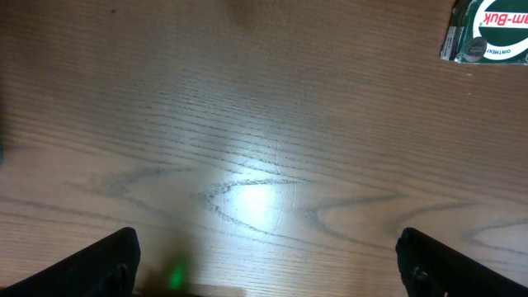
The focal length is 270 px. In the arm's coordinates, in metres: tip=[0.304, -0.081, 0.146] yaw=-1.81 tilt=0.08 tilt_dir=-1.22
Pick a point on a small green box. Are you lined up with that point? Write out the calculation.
Small green box: at (487, 36)
Going straight down, the gripper lands at: (254, 115)
Gap right in the picture ≈ 0.182 m
Gap up in the picture ≈ 0.067 m
Picture right, in the arm's axes = (cos(yaw), sin(yaw)) = (cos(-1.81), sin(-1.81)) = (-0.237, -0.972)
Picture up, in the arm's axes = (-sin(yaw), cos(yaw)) = (0.972, -0.237)
Move = gap right × picture right + gap up × picture up = 0.182 × (-0.237, -0.972) + 0.067 × (0.972, -0.237) = (0.022, -0.193) m
Goal = tip + move = (0.304, -0.081) + (0.022, -0.193) = (0.326, -0.274) m
Distance to move = √(0.022² + (-0.193)²) = 0.194 m
Lined up (within 0.02 m)? 0.194 ≥ 0.02, so no
